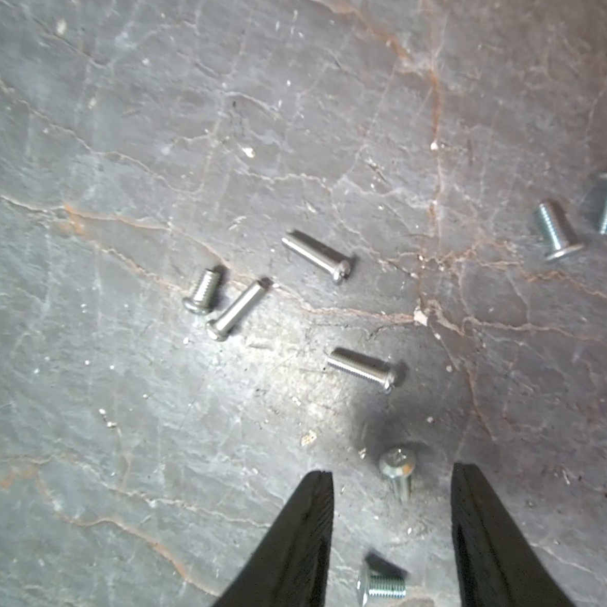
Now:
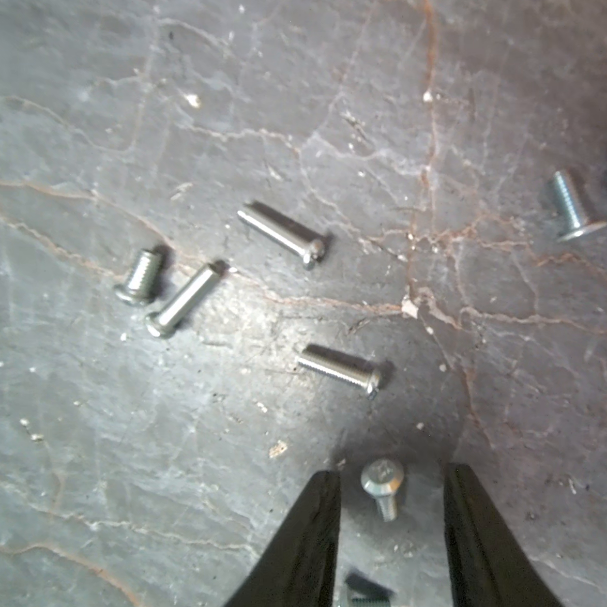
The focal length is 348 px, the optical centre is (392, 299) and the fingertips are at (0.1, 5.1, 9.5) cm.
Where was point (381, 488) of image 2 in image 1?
[396, 471]
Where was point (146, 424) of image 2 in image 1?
[200, 414]
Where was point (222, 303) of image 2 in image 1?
[266, 312]
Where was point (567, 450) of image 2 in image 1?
[560, 443]
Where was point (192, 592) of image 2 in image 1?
[232, 566]
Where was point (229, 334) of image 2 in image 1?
[271, 338]
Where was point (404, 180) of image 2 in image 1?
[415, 212]
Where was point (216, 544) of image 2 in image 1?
[254, 522]
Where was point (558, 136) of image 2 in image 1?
[542, 175]
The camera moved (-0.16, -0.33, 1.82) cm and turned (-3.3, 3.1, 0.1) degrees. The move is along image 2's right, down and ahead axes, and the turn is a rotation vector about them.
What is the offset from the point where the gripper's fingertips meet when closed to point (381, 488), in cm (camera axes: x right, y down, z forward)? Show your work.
Same point in image 1: (396, 471)
Lens distortion: small
Without the rotation = (396, 471) rotated by (3.3, -3.1, -0.1) degrees = (378, 447)
Disparity in y = 447 - 488 = -41 px
Pixels from centre = 447 - 299 = 148 px
Depth = (focal length * move down - pixels from centre * move ahead) / disparity = (348 * (-0.33) - 148 * 1.82) / (-41) = (-114.84 - 269.36) / (-41) = -384.2 / (-41) = 9.4 cm
Right of the camera ≈ -0.3 cm
Down from the camera ≈ 4.8 cm
Offset = (right, down, depth) - fingertips = (-0.3, 4.8, 9.4) - (0.1, 5.1, 9.5) = (-0.4, -0.3, -0.1) cm
Between the fingers? yes
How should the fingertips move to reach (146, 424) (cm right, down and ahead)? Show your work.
Same point in image 1: (200, 414)
Lens distortion: small
Without the rotation = (200, 414) rotated by (3.3, -3.1, -0.1) degrees = (179, 396)
Disparity in x = 179 - 146 = 33 px
Pixels from centre = 179 - 392 = -213 px
Depth = (focal length * move right - pixels from centre * move ahead) / disparity = (348 * (-0.16) - (-213) * 1.82) / 33 = (-55.68 - (-387.66)) / 33 = 331.98 / 33 = 10.1 cm
Right of the camera ≈ -7.1 cm
Down from the camera ≈ 3.4 cm
Offset = (right, down, depth) - fingertips = (-7.1, 3.4, 10.1) - (0.1, 5.1, 9.5) = (-7.2, -1.7, 0.6) cm
Between the fingers? no
